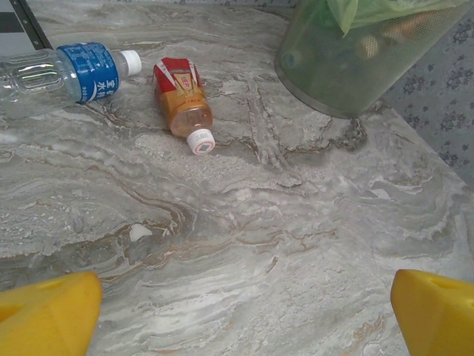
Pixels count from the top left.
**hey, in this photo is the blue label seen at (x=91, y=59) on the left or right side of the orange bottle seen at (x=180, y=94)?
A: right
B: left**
B

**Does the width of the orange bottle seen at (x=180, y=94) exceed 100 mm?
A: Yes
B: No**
B

